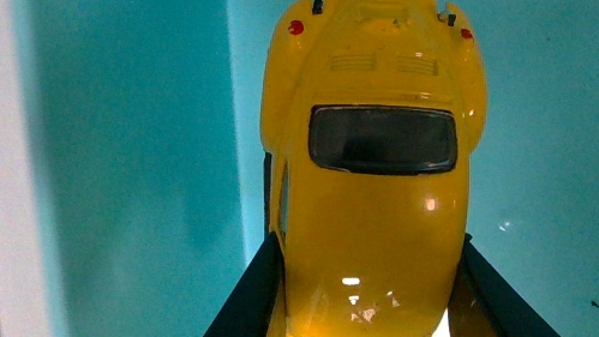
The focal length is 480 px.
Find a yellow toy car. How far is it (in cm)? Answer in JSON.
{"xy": [373, 114], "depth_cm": 8.4}
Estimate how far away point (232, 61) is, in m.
0.21
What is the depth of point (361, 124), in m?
0.08
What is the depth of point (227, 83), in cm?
20.4
